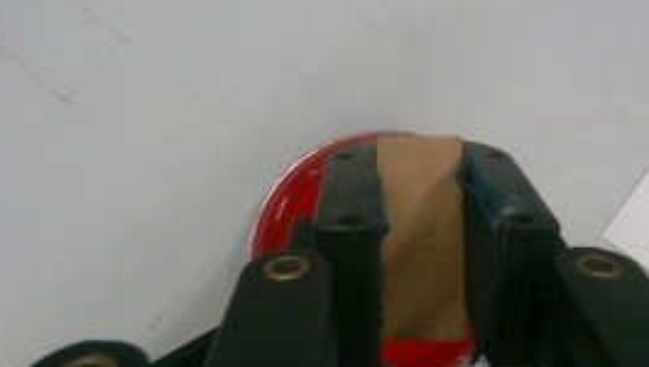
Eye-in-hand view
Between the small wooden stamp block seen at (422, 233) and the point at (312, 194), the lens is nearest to the small wooden stamp block seen at (422, 233).
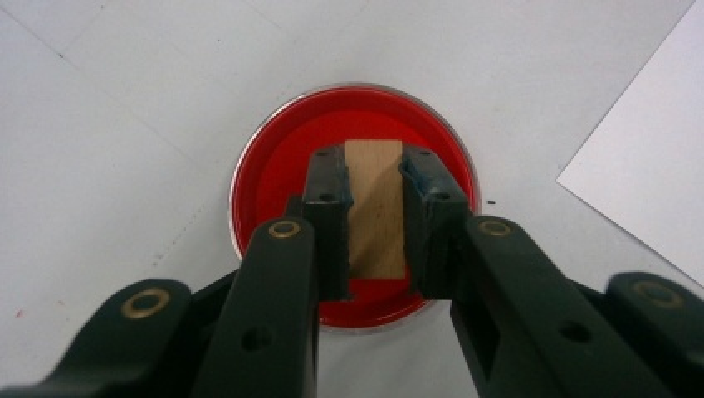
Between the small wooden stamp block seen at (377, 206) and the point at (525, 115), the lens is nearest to the small wooden stamp block seen at (377, 206).
